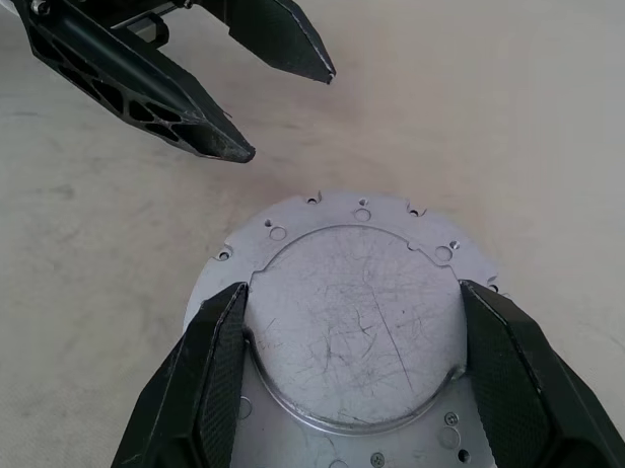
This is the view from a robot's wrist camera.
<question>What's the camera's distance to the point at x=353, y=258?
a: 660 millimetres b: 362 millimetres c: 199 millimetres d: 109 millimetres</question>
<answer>d</answer>
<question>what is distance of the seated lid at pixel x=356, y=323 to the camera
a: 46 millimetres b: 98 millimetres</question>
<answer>b</answer>
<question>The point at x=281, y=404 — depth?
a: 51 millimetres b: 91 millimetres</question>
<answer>b</answer>
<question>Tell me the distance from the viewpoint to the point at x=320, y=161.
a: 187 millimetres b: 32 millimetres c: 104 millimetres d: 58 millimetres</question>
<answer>a</answer>
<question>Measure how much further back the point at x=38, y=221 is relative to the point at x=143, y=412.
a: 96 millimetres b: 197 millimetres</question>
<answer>a</answer>
